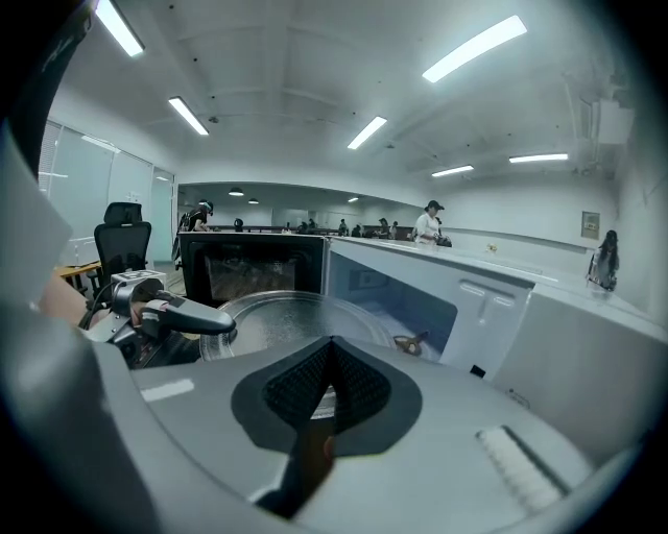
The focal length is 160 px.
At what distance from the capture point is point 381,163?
4.268 m

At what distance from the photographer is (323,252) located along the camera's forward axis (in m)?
0.357

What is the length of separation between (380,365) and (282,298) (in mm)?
167

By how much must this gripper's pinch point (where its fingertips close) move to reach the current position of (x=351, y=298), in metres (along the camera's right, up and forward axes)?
(0.050, -0.046, 0.319)

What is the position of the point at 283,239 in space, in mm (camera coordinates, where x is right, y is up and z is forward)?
(-112, 50, 328)

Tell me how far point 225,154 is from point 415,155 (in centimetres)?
524.8

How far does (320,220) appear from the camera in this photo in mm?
4991

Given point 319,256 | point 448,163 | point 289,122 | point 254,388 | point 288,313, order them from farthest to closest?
point 448,163 → point 289,122 → point 319,256 → point 288,313 → point 254,388

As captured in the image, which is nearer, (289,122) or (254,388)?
(254,388)

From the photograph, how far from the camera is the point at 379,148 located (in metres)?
3.817

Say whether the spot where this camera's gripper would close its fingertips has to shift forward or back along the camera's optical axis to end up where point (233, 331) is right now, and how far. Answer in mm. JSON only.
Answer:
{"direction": "forward", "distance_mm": 41}

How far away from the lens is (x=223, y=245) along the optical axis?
0.307m

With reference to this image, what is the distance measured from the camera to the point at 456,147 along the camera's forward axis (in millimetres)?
2888

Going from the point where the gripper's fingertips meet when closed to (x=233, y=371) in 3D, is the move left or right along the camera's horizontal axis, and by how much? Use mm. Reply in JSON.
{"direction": "left", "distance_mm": 39}

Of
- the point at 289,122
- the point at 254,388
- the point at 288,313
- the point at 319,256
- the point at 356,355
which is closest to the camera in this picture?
the point at 254,388

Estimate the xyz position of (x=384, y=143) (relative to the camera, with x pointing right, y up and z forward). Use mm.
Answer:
(1307, 3177, 3518)

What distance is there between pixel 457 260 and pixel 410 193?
5.829 meters

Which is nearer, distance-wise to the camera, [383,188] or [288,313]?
[288,313]

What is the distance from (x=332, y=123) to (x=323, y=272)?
4.305m

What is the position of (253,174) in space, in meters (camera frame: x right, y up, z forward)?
(-2.128, 2.284, 3.516)

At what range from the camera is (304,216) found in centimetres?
479.6

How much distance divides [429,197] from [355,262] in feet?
20.337

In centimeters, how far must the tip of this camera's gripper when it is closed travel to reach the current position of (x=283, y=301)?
11.4

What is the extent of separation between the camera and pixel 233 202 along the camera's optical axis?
420.4 centimetres

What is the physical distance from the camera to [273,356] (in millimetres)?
76

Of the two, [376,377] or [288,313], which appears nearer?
[376,377]

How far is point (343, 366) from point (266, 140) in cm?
489.5
